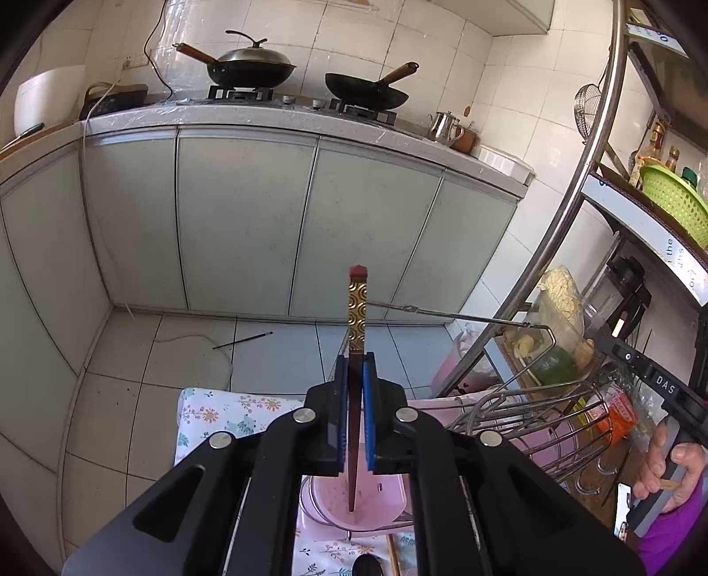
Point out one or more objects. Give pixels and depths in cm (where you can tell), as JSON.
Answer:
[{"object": "black spoon", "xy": [367, 567]}, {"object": "dark chopstick", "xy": [356, 310]}, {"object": "flowered cloth", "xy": [212, 411], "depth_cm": 28.0}, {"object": "wire rack", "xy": [544, 425]}, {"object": "brown stick", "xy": [391, 553]}]

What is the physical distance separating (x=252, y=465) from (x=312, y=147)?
0.726 m

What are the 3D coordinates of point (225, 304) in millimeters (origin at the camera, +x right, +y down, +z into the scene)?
(-471, 45, 921)

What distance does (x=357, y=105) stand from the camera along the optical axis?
80.0 centimetres

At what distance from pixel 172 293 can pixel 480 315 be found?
1233 mm

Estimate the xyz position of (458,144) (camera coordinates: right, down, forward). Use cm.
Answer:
(44.0, -62.3, 97.4)

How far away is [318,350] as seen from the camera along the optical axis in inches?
40.27

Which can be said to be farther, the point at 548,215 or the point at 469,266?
the point at 469,266

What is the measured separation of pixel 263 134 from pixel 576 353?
2.867 ft

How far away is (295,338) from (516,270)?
2.928 feet

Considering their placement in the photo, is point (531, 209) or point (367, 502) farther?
point (531, 209)

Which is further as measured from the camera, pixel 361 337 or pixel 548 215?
pixel 548 215

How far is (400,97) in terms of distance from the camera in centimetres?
75.7

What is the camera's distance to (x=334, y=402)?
8.6cm

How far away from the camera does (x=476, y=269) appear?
41.74 inches

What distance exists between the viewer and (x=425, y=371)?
108.1cm

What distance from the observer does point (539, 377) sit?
0.417 m

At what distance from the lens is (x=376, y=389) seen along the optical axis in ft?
0.306
